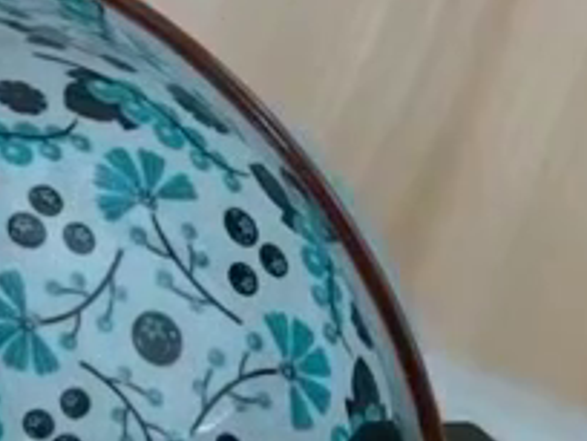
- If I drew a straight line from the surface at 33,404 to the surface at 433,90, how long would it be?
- 16.7 cm
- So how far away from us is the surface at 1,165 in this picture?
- 16.0 cm
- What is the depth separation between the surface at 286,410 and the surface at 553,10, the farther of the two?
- 13.8 cm
